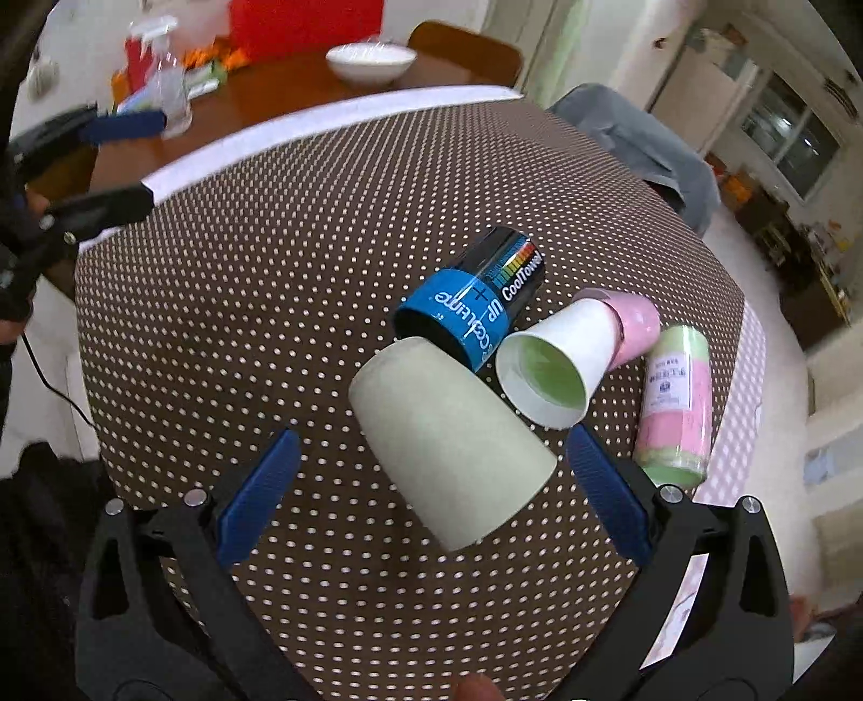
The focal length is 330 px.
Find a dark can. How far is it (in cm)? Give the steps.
Position in the image: (465, 308)
Opposite edges: (441, 269), (510, 326)
Span in the image = √((510 - 441)² + (326 - 269)²) = 89 px
True span ≈ 5.5 cm
Distance = focal length × true span / span in the image = 330 × 5.5 / 89 = 20.4 cm
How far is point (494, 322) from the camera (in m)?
0.194
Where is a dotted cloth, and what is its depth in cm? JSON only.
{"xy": [232, 315], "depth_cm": 21.9}
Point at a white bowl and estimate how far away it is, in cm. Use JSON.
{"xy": [364, 64], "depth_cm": 42.6}
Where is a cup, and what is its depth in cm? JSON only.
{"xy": [453, 448], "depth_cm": 11.8}
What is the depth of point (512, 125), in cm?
45.2
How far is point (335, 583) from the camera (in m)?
0.151
